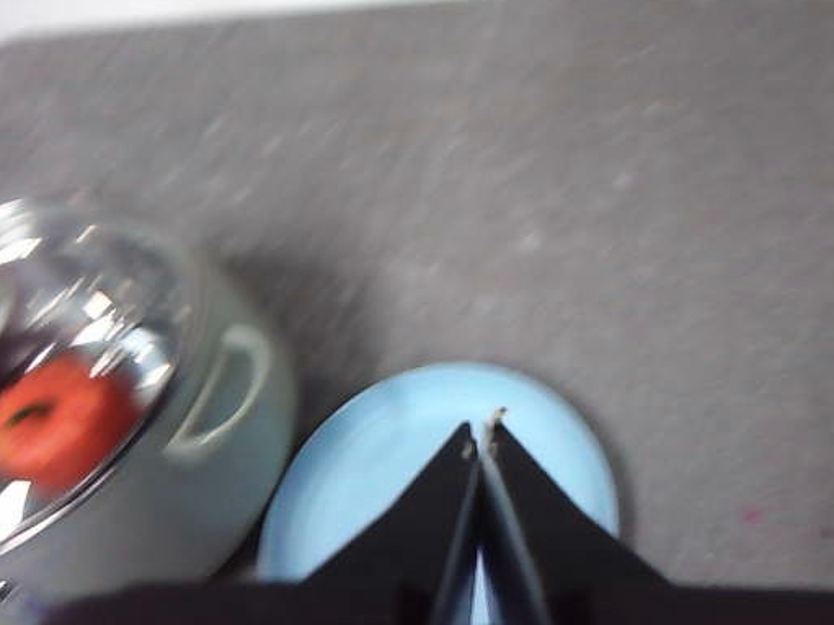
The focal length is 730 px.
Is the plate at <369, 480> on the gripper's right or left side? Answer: Left, no doubt.
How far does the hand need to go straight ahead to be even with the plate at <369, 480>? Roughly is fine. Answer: The plate at <369, 480>: 0.27 m.
